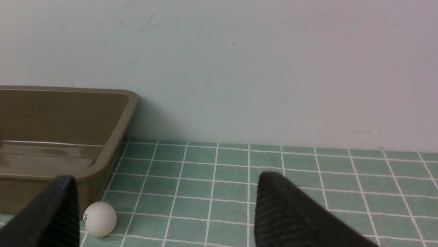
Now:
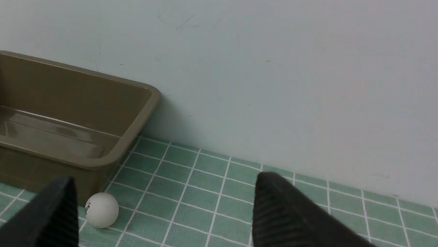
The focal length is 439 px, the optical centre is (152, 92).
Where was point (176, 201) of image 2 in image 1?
[172, 196]
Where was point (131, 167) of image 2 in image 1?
[123, 172]
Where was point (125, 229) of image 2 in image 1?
[126, 232]
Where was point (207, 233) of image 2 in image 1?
[206, 220]
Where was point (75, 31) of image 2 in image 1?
[44, 52]
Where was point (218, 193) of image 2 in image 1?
[211, 180]
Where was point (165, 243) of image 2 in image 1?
[167, 238]
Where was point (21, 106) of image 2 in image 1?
[4, 135]
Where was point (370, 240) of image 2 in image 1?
[363, 195]
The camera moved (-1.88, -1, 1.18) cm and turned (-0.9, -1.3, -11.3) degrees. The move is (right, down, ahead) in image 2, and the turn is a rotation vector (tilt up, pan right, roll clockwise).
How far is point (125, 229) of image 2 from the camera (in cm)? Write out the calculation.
Same point in image 1: (126, 232)
Lens distortion: small
Without the rotation = (126, 232) rotated by (0.9, 1.3, 11.3) degrees = (110, 217)
Parallax in x = 110 - 125 = -15 px
Pixels from centre = 110 - 152 = -42 px
Depth = (focal length × move right - pixels from centre × move ahead) / parallax = (439 × (-1.88) - (-42) × 1.18) / (-15) = (-825.32 - (-49.56)) / (-15) = -775.76 / (-15) = 51.7 cm
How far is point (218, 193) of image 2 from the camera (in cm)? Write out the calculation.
Same point in image 1: (211, 180)
Lens distortion: small
Without the rotation = (211, 180) rotated by (0.9, 1.3, 11.3) degrees = (203, 184)
Parallax in x = 203 - 218 = -15 px
Pixels from centre = 203 - 152 = 51 px
Depth = (focal length × move right - pixels from centre × move ahead) / parallax = (439 × (-1.88) - 51 × 1.18) / (-15) = (-825.32 - 60.18) / (-15) = -885.5 / (-15) = 59.0 cm
